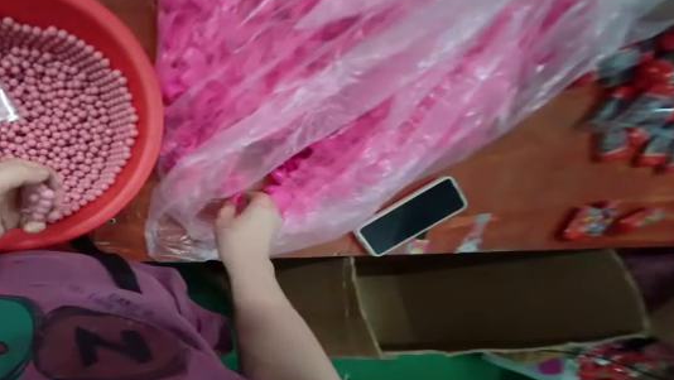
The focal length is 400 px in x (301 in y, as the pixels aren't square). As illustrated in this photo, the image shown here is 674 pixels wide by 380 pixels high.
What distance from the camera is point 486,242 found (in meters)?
0.925

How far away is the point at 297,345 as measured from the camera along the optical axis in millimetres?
383

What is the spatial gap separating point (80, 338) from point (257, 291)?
247mm

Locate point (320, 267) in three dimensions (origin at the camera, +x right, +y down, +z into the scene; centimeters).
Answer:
(-0.8, 17.0, 78.5)

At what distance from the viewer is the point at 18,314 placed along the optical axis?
16.3cm

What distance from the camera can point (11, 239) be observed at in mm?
329

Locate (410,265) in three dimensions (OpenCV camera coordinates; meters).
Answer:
(0.178, 0.250, 1.240)

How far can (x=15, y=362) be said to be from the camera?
0.447 feet

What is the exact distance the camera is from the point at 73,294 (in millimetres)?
218

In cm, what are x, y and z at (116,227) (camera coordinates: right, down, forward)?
(-25.8, 4.6, 50.5)

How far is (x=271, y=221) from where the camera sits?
1.674 feet

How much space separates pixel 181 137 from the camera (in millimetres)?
494

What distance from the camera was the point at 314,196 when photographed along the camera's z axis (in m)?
0.625

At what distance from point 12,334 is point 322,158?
18.96 inches
